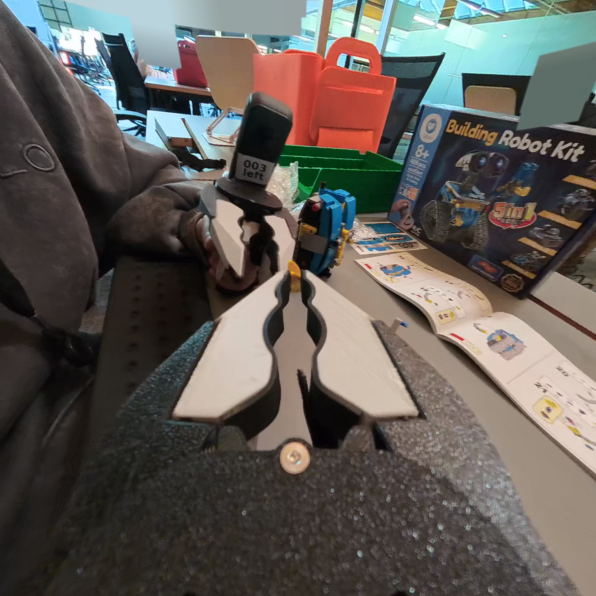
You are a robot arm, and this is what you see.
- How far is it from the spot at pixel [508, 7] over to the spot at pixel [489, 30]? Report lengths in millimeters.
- Somewhere around 306 mm.
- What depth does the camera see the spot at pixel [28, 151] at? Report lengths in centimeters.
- Looks like 21.9 cm.
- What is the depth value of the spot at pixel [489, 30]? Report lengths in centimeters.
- About 335.3 cm.
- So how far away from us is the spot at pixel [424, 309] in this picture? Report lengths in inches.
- 13.0 in from the camera.
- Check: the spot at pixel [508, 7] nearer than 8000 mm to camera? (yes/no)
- yes
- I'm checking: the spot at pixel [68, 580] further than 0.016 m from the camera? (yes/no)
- yes
